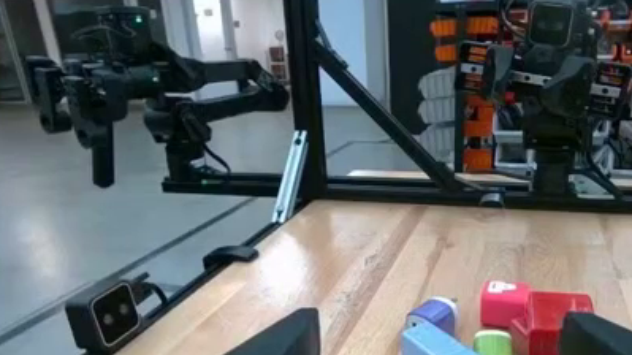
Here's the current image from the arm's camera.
Along the line the hand is pointing, how far ahead of the fingertips does the red block at (502,295) lie?
Answer: 294mm
side-to-side offset of the red block at (502,295) from fingertips
Answer: Right: 87mm
